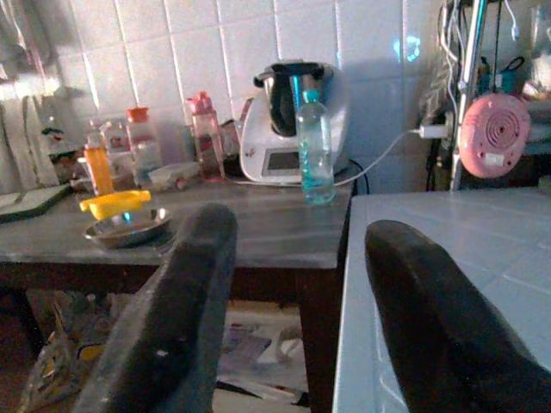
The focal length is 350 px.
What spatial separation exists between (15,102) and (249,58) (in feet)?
3.096

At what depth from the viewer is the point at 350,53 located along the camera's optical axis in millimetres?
1011

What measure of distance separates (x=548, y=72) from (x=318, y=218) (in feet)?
1.913

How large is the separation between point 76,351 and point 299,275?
1.042m

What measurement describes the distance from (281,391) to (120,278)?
1.623ft

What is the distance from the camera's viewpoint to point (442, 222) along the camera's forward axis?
53.8 cm

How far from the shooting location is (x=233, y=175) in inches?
42.11

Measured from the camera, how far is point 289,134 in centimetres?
88.2

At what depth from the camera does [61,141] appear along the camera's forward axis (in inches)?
48.26

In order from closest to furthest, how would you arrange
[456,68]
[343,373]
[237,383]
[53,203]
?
[343,373]
[456,68]
[237,383]
[53,203]

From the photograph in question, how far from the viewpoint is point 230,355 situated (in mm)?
934

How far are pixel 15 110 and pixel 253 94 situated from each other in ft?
3.096

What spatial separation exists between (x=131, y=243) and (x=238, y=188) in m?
0.373

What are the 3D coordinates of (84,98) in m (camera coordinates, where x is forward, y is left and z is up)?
(1.306, 0.719, 0.396)

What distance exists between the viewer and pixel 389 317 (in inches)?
3.30

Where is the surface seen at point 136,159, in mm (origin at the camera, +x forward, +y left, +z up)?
(1050, 421, 133)

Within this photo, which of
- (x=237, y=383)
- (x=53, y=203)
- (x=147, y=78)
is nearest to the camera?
(x=237, y=383)

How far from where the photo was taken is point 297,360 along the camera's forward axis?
2.912 ft

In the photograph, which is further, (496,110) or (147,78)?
(147,78)

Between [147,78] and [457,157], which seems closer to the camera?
[457,157]

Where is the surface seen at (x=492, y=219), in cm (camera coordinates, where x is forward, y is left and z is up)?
(52.5, -33.1, -2.5)

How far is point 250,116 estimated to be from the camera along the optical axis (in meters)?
0.967
